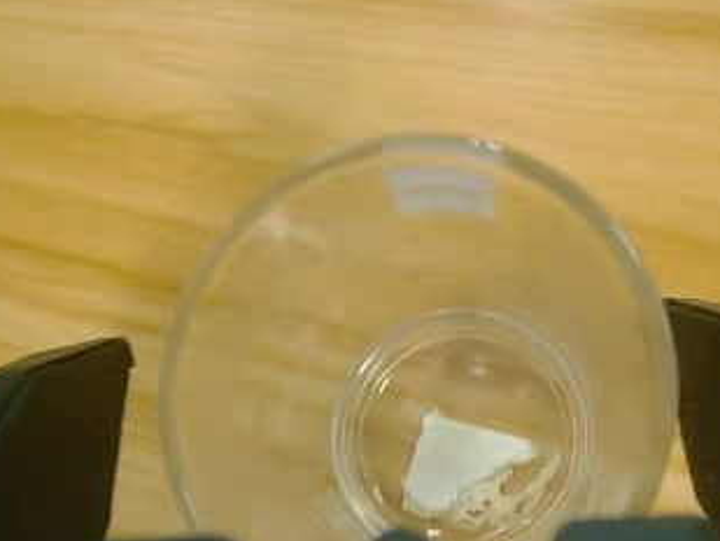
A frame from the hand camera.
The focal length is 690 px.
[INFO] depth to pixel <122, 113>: 0.23 m.
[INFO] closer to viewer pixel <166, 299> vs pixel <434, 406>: Pixel <434, 406>.
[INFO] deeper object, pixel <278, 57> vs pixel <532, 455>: Pixel <278, 57>.
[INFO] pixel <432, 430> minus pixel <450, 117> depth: -0.03 m.
